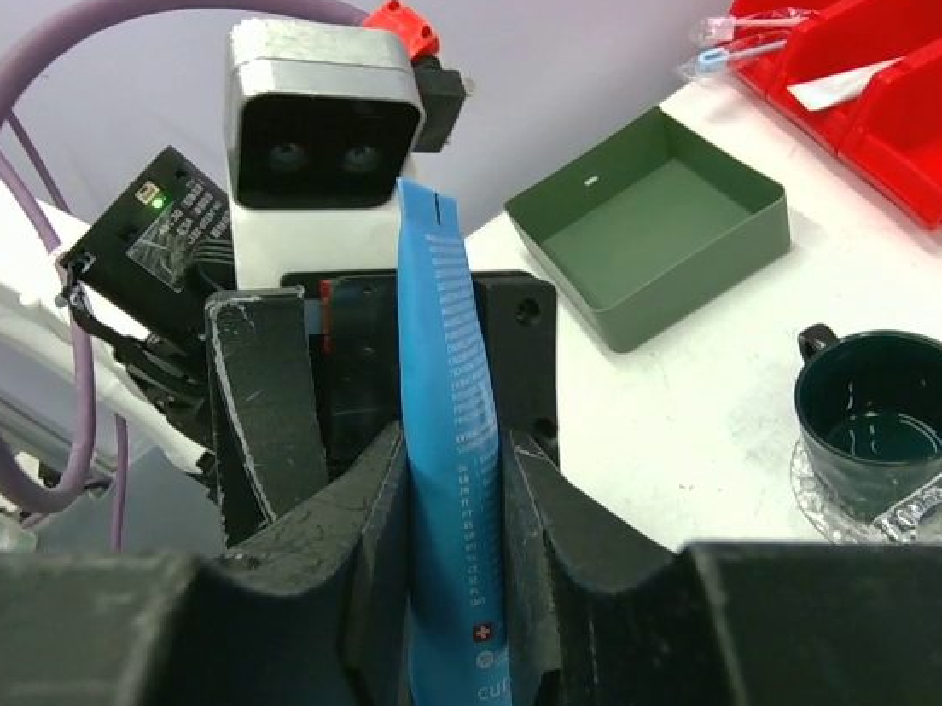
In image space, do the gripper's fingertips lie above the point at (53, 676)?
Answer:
Yes
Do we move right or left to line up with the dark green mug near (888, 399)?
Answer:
Right
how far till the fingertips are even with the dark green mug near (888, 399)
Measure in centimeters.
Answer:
16.7 cm
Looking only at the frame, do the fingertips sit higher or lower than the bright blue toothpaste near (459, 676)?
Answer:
Higher
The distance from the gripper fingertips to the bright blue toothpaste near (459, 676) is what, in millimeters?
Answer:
48 mm
